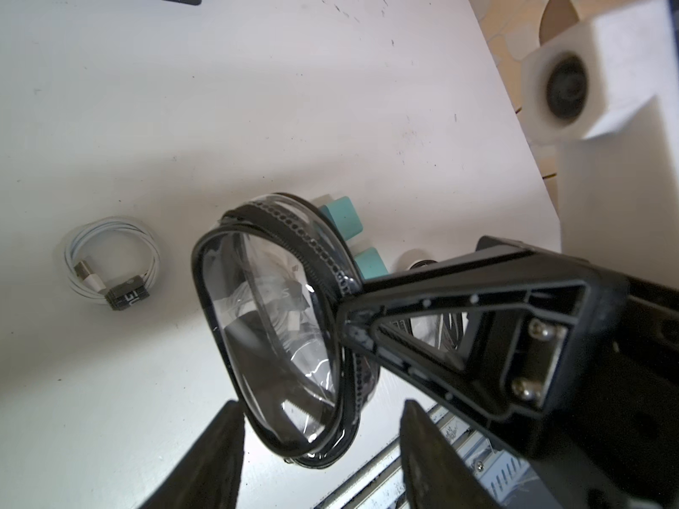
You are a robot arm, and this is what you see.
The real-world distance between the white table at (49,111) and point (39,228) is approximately 9.1 centimeters.
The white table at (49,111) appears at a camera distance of 21.2 centimeters.
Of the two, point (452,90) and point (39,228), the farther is point (452,90).
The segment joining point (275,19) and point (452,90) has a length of 28.5 centimeters.
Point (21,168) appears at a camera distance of 19.8 centimeters.
